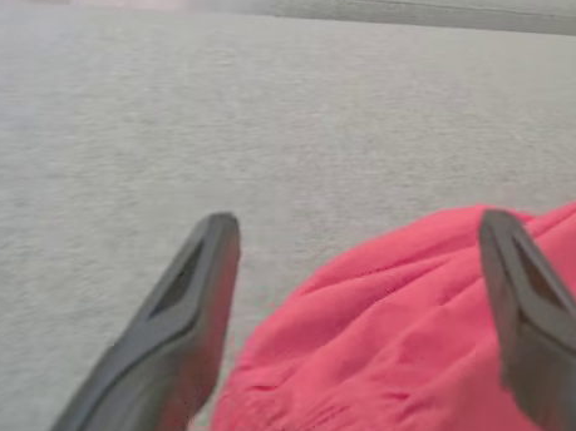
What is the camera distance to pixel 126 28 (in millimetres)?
370

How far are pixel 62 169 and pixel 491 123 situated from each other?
209 millimetres

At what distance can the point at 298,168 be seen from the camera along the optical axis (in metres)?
0.269

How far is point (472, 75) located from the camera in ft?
1.187

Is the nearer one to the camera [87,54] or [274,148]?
[274,148]

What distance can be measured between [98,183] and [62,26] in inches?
6.11

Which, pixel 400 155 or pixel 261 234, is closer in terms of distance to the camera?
pixel 261 234

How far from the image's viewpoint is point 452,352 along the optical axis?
151 millimetres

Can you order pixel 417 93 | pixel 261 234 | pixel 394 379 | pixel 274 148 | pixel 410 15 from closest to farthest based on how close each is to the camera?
1. pixel 394 379
2. pixel 261 234
3. pixel 274 148
4. pixel 417 93
5. pixel 410 15

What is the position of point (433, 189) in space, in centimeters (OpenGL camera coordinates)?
(6.4, 1.1, -26.7)

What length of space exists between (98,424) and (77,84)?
0.265 meters

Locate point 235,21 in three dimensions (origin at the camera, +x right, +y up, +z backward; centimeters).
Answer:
(-3.4, 12.6, -40.0)

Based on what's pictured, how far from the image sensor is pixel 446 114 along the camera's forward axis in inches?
12.51

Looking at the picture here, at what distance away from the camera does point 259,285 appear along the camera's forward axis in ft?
0.722

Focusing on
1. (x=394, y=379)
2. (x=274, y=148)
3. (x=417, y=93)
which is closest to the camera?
(x=394, y=379)

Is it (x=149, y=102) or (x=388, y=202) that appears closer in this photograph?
(x=388, y=202)

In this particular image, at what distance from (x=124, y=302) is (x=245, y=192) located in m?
0.069

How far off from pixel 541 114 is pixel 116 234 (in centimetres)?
23.4

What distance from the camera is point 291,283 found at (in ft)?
0.725

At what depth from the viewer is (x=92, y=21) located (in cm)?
37.1

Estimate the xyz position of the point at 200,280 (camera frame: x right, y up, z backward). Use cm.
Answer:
(-1.3, -1.0, -9.4)

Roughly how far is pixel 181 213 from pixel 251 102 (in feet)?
0.297

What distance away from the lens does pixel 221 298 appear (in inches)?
3.80
